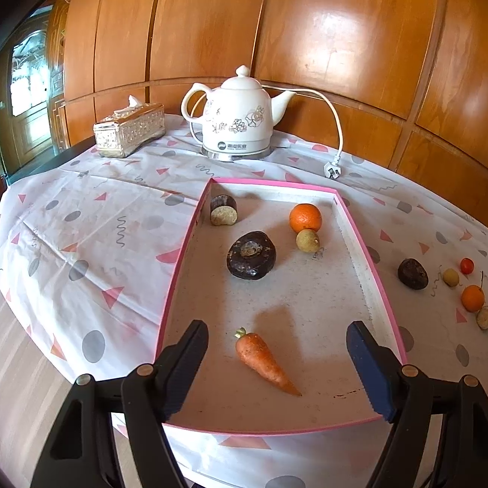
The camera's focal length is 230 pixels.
How far is the dark fruit at x=252, y=255 from me, looking through this camera?
Options: 75 mm | 45 mm | 126 mm | 210 mm
210 mm

Is the white kettle at x=237, y=121 nearer the camera than the small yellowish fruit at x=308, y=243, or is it the reverse?
Options: the white kettle | the small yellowish fruit
the small yellowish fruit

What's the small yellowish fruit at x=308, y=243's width?
Options: 25 mm | 12 mm
25 mm

What's the 3D distance the tissue box at x=137, y=124 to the dark fruit at x=252, y=255?
Options: 482 mm | 1071 mm | 718 mm | 323 mm
482 mm

width of the dark fruit at x=252, y=255?
Options: 76 mm | 30 mm | 48 mm
48 mm

